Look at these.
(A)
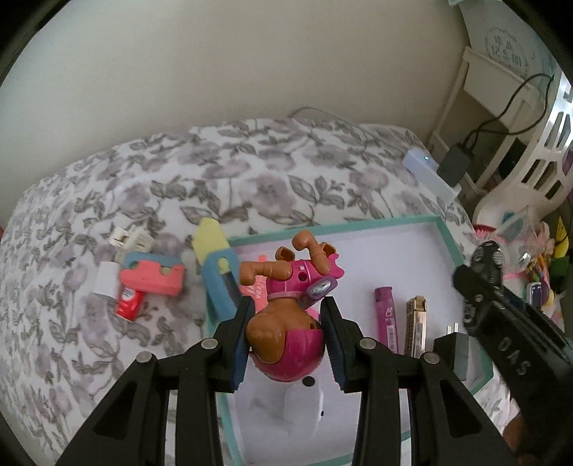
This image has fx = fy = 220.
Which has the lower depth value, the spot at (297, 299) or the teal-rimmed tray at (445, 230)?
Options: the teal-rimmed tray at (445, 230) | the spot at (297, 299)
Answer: the spot at (297, 299)
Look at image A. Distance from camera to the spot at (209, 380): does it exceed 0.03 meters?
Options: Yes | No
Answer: Yes
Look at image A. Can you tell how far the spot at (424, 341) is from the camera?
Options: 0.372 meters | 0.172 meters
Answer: 0.172 meters
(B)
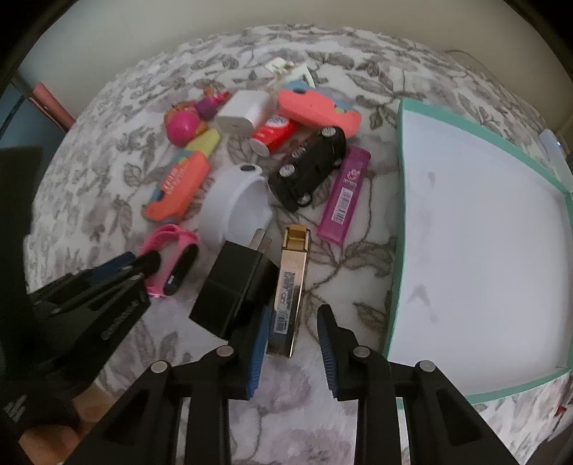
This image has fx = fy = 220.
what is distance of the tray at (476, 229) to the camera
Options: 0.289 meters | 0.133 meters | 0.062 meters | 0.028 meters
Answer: 0.133 meters
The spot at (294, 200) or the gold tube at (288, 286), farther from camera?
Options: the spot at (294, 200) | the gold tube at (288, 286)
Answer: the spot at (294, 200)
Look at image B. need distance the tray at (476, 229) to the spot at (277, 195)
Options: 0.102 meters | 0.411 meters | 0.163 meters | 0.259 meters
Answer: 0.163 meters
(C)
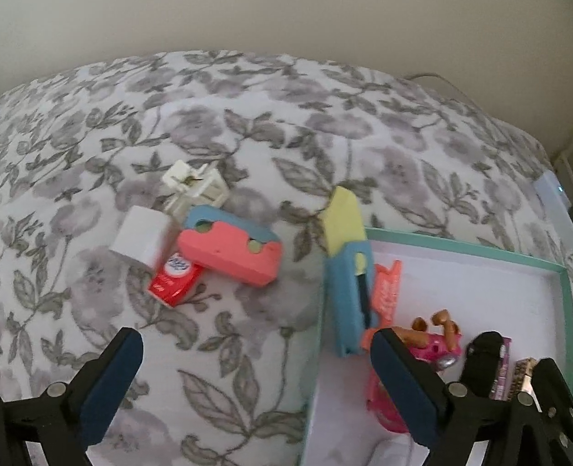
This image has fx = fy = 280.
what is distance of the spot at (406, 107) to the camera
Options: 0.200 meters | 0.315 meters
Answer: 0.315 meters
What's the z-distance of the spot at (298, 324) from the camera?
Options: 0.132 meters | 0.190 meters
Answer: 0.190 meters
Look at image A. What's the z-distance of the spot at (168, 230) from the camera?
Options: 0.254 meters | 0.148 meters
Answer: 0.254 meters
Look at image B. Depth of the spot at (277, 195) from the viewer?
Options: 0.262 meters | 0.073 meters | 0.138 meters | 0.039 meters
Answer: 0.138 meters
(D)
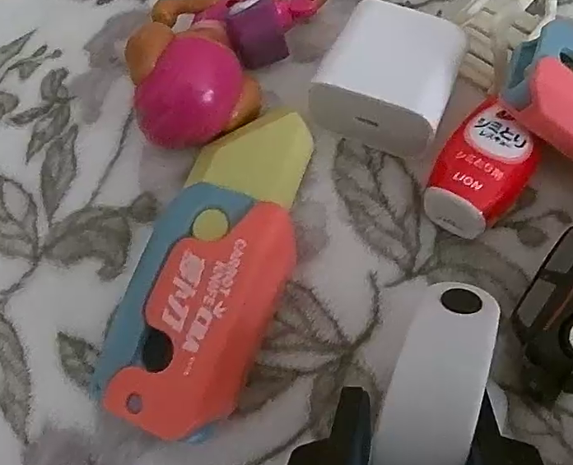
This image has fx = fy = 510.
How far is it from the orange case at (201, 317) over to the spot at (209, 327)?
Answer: 0.004 meters
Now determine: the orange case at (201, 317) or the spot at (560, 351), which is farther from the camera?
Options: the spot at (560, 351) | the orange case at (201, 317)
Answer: the orange case at (201, 317)
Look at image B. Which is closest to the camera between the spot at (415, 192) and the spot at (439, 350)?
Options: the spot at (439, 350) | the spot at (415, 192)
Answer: the spot at (439, 350)
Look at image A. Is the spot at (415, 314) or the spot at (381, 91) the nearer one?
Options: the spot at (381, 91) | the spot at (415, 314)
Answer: the spot at (415, 314)
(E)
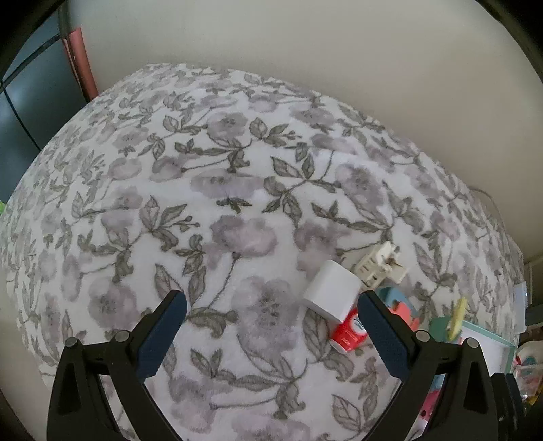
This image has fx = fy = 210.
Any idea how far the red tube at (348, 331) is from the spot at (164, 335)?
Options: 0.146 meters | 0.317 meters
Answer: 0.146 meters
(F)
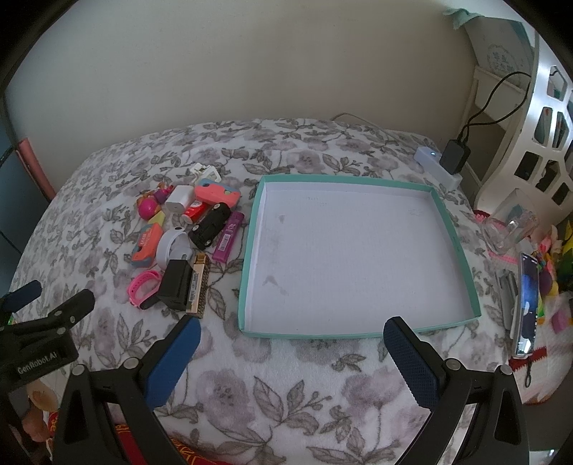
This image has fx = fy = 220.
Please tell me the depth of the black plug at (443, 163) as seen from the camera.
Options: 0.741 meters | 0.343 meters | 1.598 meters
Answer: 0.343 meters
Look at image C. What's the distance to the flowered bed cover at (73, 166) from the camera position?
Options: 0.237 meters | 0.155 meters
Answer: 0.237 meters
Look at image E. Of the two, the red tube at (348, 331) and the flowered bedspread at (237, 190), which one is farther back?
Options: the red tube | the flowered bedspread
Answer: the flowered bedspread
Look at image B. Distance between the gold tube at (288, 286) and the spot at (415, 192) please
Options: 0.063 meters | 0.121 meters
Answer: 0.121 meters
